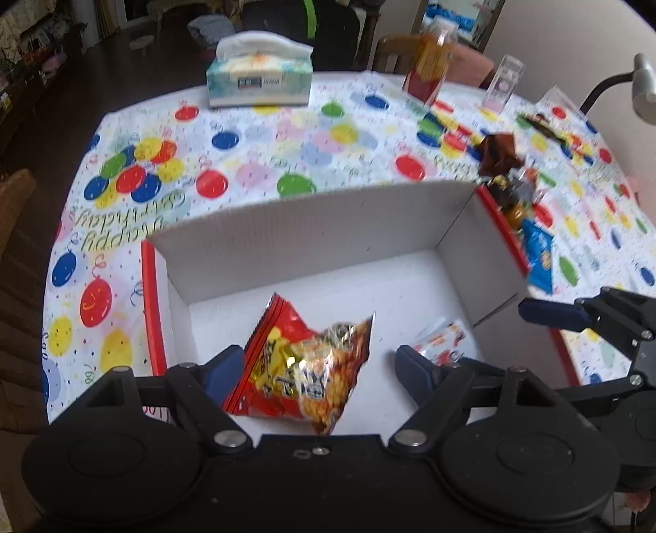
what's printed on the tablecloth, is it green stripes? no, the tablecloth is printed with colorful balloons, not green stripes.
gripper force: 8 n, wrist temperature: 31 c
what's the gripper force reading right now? the gripper force is 8 n.
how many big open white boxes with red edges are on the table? there is one open white box with red edges.
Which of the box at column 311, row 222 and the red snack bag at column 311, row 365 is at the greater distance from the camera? box
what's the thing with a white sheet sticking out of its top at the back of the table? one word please tissues
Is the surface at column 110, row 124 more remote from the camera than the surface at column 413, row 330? yep
